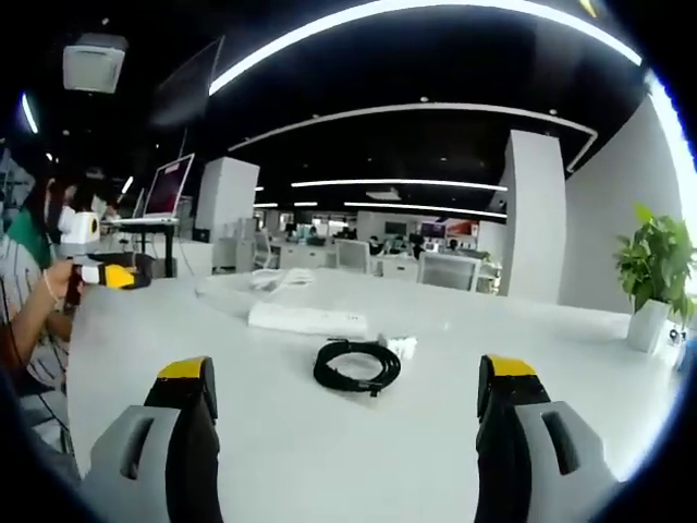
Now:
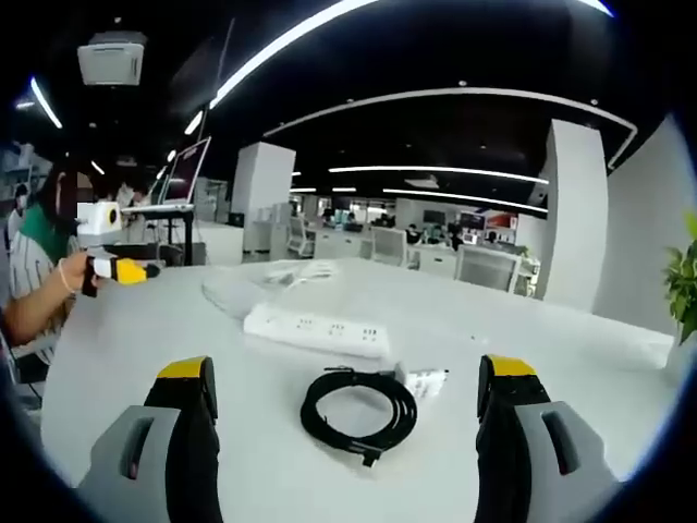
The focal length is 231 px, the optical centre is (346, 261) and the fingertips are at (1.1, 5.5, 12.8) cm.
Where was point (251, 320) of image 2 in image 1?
[254, 314]
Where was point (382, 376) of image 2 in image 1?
[369, 344]
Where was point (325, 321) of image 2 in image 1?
[315, 313]
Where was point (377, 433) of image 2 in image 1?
[374, 377]
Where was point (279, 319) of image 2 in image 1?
[277, 313]
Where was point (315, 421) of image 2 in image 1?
[328, 372]
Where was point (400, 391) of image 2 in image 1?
[384, 353]
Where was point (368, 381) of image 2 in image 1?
[360, 348]
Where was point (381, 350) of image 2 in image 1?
[361, 334]
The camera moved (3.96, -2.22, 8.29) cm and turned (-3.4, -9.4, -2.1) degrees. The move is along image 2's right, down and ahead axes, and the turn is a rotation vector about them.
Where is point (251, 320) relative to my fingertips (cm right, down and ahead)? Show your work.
In image 1: (254, 314)
Lens distortion: small
Corrected for the turn = (254, 314) rotated by (3.4, 9.4, 2.1) degrees = (295, 295)
Shift in x = 295 - 251 = 44 px
Pixels from centre = 295 - 346 = -51 px
Depth = (focal length * move right - pixels from centre * move ahead) / shift = (231 * 3.96 - (-51) * 8.29) / 44 = (914.76 - (-422.79)) / 44 = 1337.55 / 44 = 30.4 cm
Right of the camera: about -13.8 cm
Down from the camera: about 8.6 cm
From the fingertips = (right, down, depth) - fingertips = (-13.8, 8.6, 30.4) - (1.1, 5.5, 12.8) = (-14.9, 3.1, 17.6) cm
If I closed now, would that point be between the fingertips? no
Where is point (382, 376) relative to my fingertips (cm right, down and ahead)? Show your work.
In image 1: (369, 344)
Lens distortion: too large to triangulate
Estimated depth: about 21.5 cm
Right of the camera: about 3.7 cm
Down from the camera: about 11.9 cm
From the fingertips = (right, down, depth) - fingertips = (3.7, 11.9, 21.5) - (1.1, 5.5, 12.8) = (2.6, 6.4, 8.7) cm
If I closed now, would that point be between the fingertips? no
